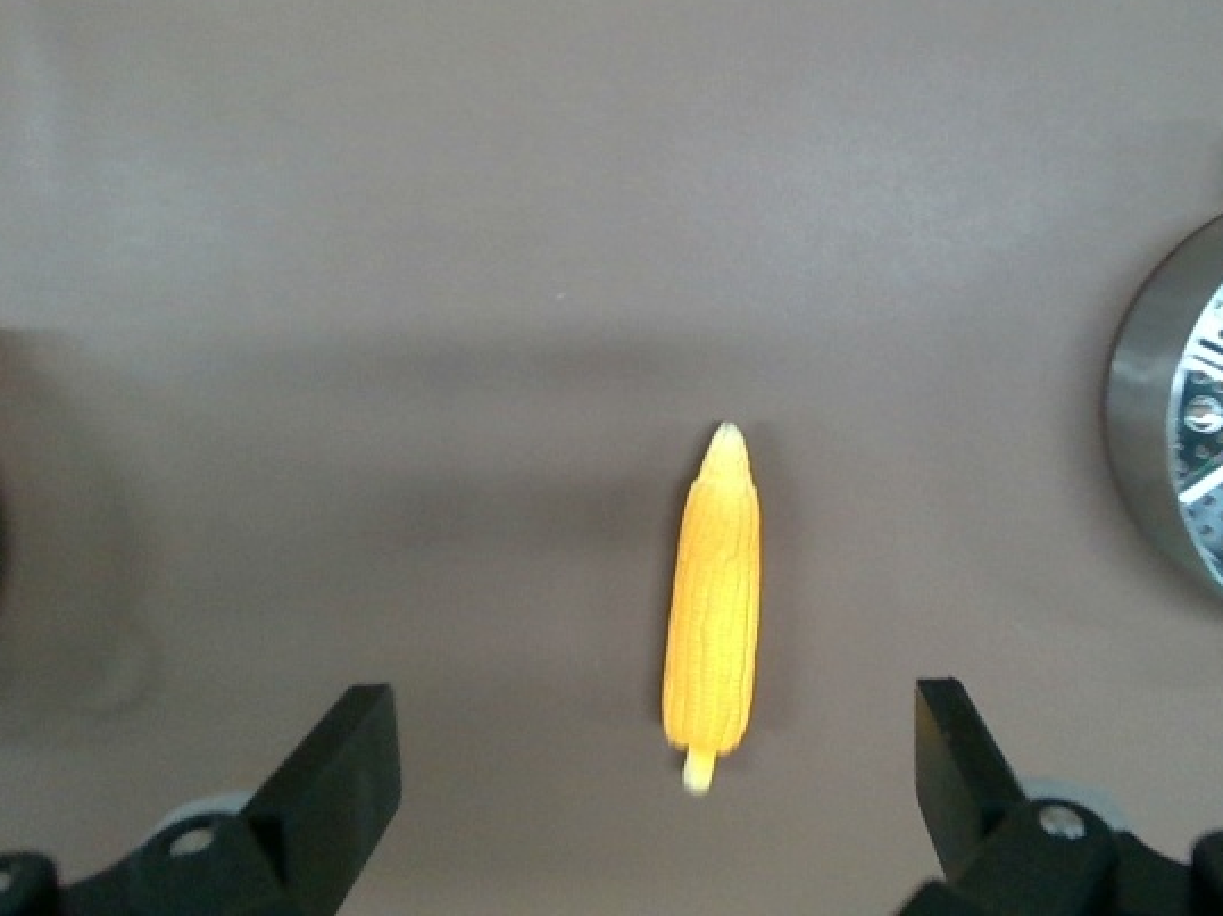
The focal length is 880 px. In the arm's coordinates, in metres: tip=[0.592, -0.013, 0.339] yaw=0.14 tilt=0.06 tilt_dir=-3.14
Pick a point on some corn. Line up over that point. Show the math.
Corn: pixel (717, 610)
Going straight down, the gripper lands at: (726, 416)
Offset right in the image ≈ -0.005 m
Offset up in the image ≈ -0.097 m
Image right, in the arm's axes = (cos(yaw), sin(yaw)) = (cos(0.14), sin(0.14)) = (0.990, 0.140)
Image up, in the arm's axes = (-sin(yaw), cos(yaw)) = (-0.140, 0.990)
Move = offset right × image right + offset up × image up = -0.005 × (0.990, 0.140) + (-0.097) × (-0.140, 0.990) = (0.009, -0.097) m
New position = tip + move = (0.592, -0.013) + (0.009, -0.097) = (0.601, -0.110) m
Distance to move = √(0.009² + (-0.097)²) = 0.097 m
Lined up already (within 0.02 m)? 0.097 ≥ 0.02, so no
